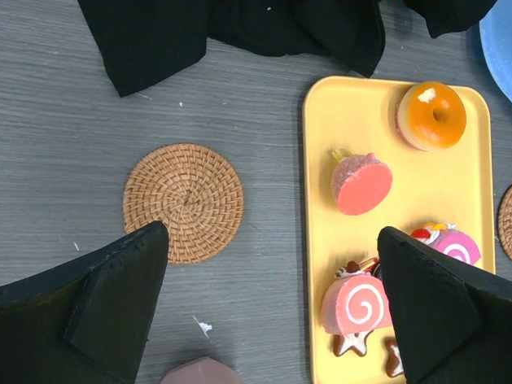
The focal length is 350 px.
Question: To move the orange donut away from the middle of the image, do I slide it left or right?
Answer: right

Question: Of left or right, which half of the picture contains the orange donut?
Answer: right

